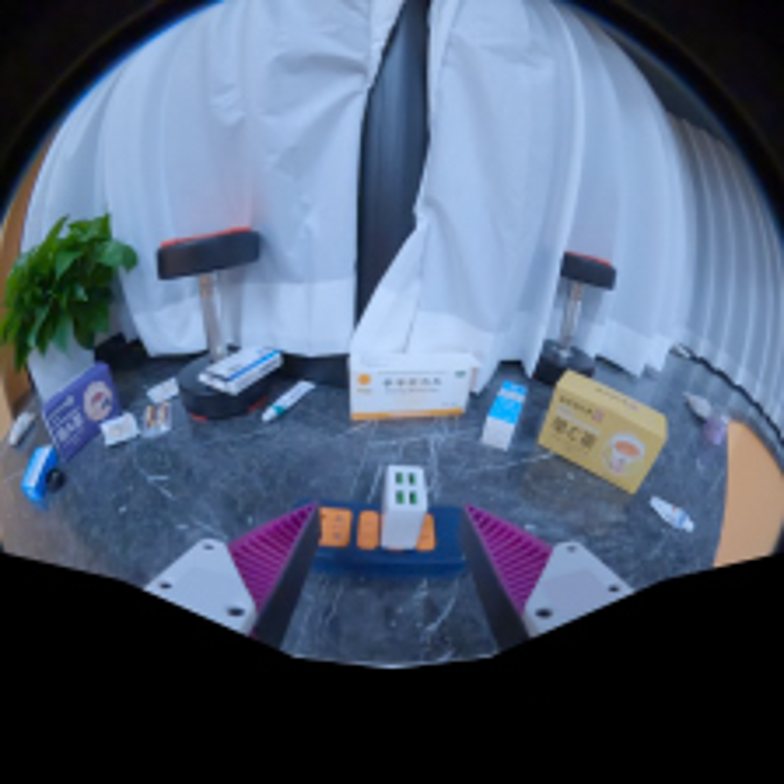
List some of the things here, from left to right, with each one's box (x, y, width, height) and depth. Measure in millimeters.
1. blue white box: [200, 346, 84, 50], 391 mm
2. white tube: [262, 382, 53, 42], 489 mm
3. white orange medicine box: [350, 354, 130, 66], 415 mm
4. blue white box: [483, 382, 45, 70], 394 mm
5. yellow box: [539, 371, 129, 123], 322 mm

